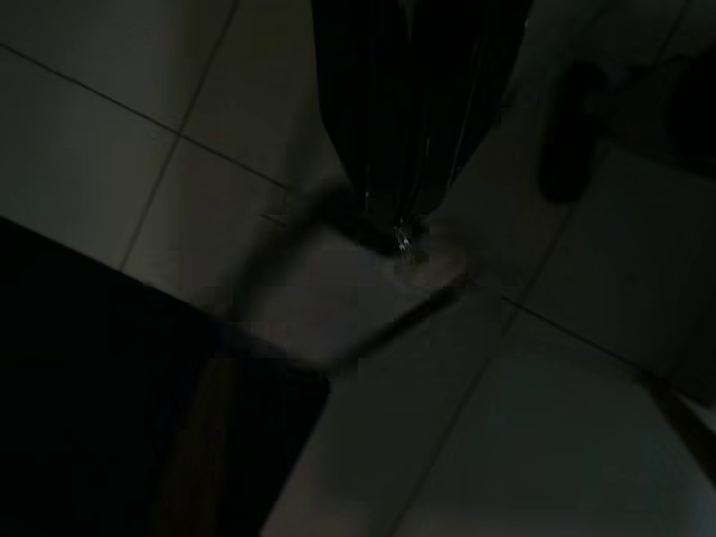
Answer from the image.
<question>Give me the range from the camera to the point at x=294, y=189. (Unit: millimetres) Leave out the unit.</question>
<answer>713</answer>
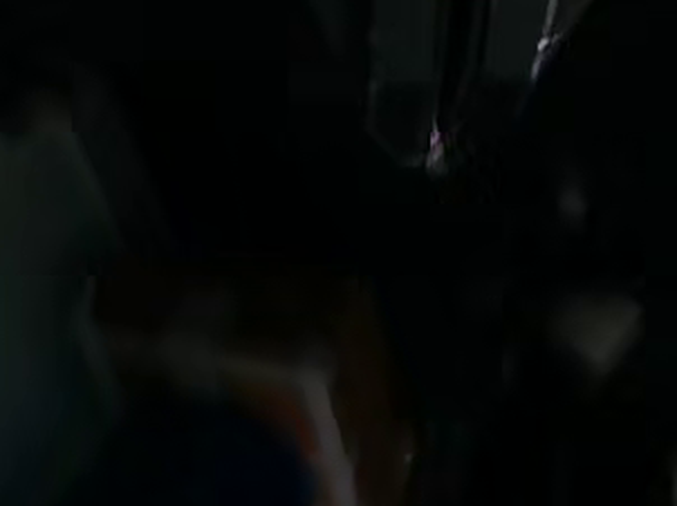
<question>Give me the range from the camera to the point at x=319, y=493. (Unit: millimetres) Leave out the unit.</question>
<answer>883</answer>
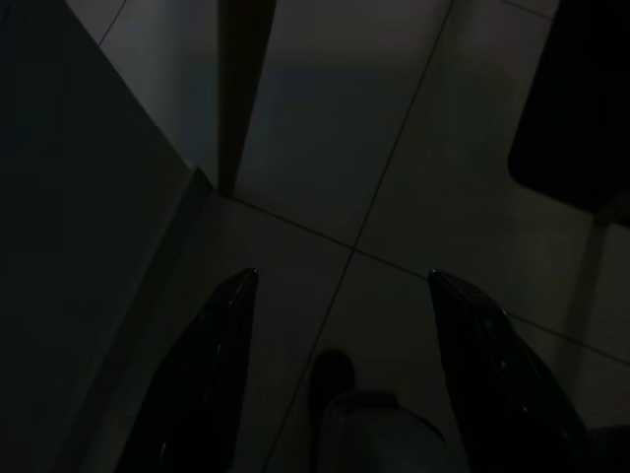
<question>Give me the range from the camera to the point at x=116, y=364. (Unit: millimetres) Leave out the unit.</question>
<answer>616</answer>
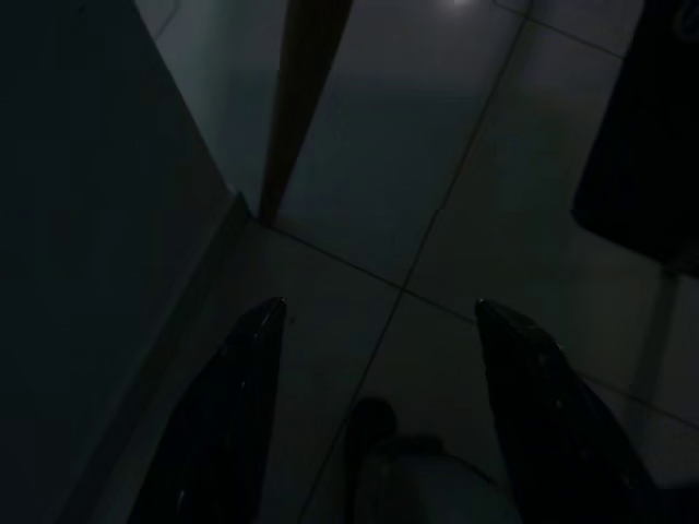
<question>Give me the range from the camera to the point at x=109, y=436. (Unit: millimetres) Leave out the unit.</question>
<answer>583</answer>
